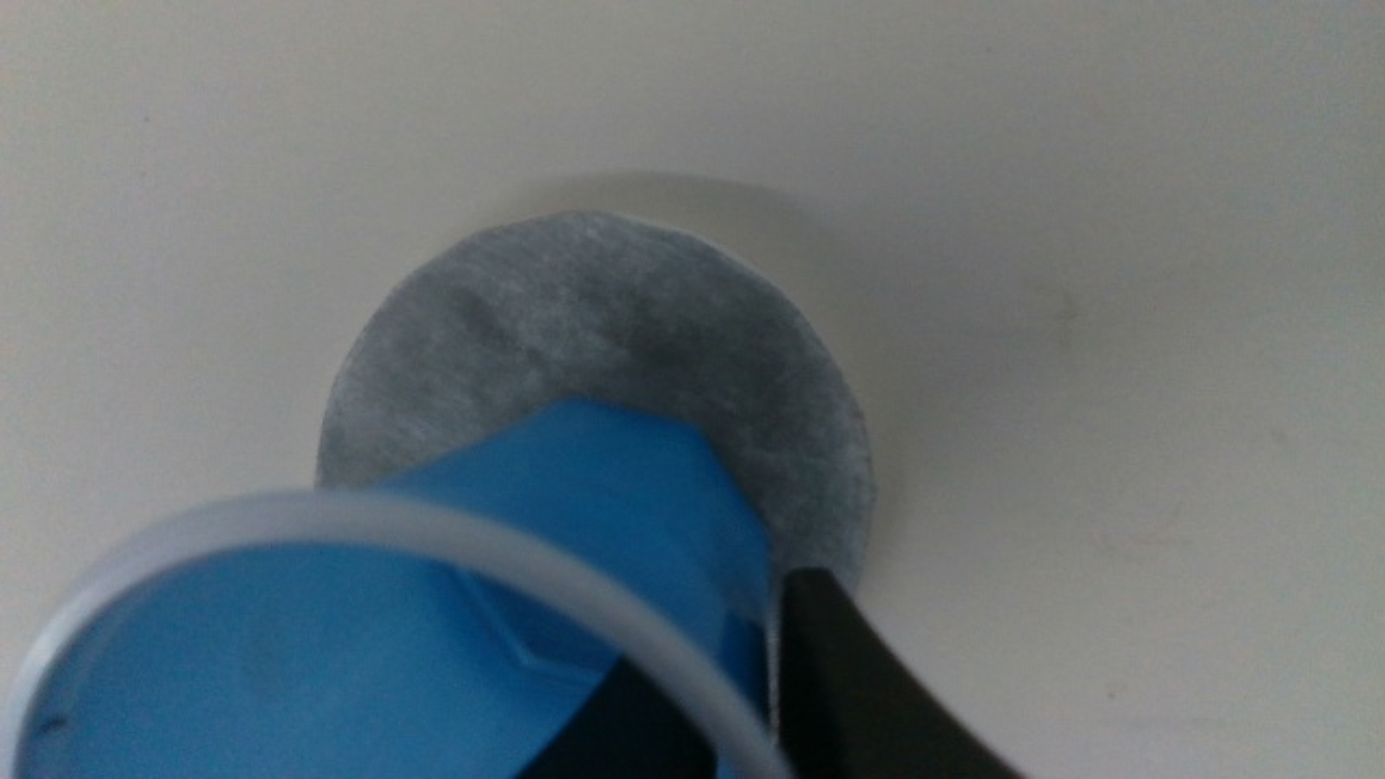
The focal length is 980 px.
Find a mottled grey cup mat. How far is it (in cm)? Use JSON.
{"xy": [652, 325], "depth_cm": 15.8}
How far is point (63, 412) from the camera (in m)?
0.177
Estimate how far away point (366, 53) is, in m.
0.164
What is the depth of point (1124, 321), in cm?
15.1
